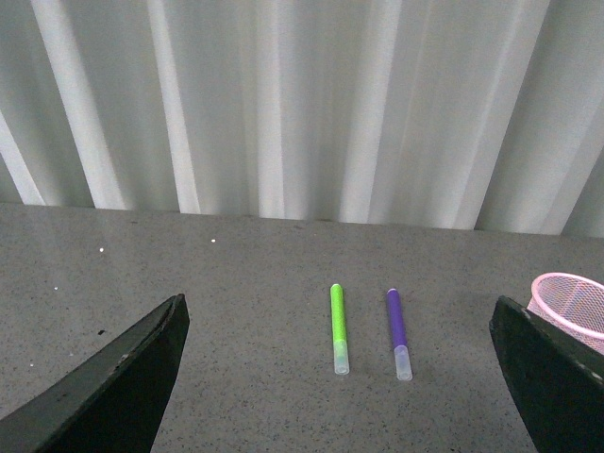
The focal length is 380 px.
Operator: How far is the point at (x=354, y=209) from me, looking through this camera? Answer in a sentence.
Robot: The depth is 65.9 centimetres.
Operator: Find the depth of the point at (x=296, y=273). Tell me briefly.
Robot: 54.4 centimetres.
Operator: Guess how far the point at (x=505, y=87) is from the lens. Tell me briefly.
Robot: Maybe 53.3 centimetres.
Operator: I want to know how far the point at (x=104, y=214) is from the point at (x=353, y=386). Tell me briefly.
Robot: Somewhere around 52.2 centimetres.
Operator: Is the point at (x=353, y=386) nearer the camera than the point at (x=268, y=30), or is it the reverse? Answer in a sentence.
Robot: The point at (x=353, y=386) sits closer.
Operator: which of the point at (x=216, y=410) and the point at (x=104, y=214) does the camera see from farther away
Answer in a sentence.
Robot: The point at (x=104, y=214) is deeper.
